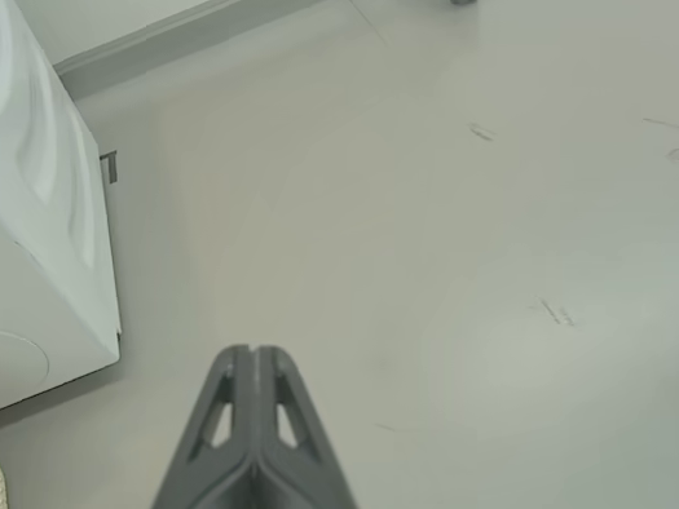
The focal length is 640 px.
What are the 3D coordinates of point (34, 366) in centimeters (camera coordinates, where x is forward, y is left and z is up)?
(55.4, 28.7, -10.2)

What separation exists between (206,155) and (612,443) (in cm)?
61.4

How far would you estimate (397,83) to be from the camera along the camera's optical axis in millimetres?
888

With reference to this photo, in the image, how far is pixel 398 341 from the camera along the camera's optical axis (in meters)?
0.586

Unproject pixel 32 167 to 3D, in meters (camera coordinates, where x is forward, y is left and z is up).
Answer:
(0.587, 0.292, 0.086)

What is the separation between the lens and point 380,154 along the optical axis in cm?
78.9

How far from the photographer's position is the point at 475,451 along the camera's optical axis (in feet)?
1.624

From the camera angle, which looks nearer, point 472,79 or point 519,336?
point 519,336

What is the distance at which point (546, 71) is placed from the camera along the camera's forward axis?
83.1 cm

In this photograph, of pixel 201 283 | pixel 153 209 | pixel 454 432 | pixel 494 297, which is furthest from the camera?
pixel 153 209

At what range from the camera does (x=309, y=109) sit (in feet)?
2.936

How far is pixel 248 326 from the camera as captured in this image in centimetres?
63.7

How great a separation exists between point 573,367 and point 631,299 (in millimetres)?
85

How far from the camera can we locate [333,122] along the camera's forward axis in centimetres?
86.1

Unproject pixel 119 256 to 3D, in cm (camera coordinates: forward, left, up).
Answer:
(76.2, 27.1, 0.0)

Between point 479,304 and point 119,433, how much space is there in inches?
14.03

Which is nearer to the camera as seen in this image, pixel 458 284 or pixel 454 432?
pixel 454 432

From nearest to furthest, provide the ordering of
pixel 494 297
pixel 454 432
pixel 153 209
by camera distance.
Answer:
pixel 454 432
pixel 494 297
pixel 153 209

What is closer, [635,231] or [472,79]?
[635,231]

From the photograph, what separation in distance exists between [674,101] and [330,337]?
0.439 metres

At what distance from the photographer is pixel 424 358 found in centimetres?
56.9

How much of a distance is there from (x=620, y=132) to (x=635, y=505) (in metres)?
0.413

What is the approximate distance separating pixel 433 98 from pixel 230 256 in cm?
32.5
